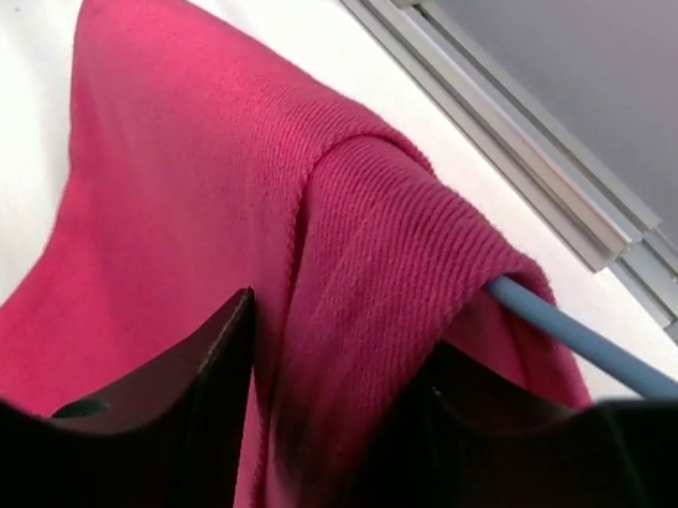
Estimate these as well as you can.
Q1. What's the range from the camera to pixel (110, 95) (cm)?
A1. 22.2

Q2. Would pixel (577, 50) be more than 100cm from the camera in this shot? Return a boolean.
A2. False

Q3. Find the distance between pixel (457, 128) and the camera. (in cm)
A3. 43.9

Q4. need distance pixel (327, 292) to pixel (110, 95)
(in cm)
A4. 16.0

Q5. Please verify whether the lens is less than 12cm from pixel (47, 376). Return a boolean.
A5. False

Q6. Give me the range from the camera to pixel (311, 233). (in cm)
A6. 11.5

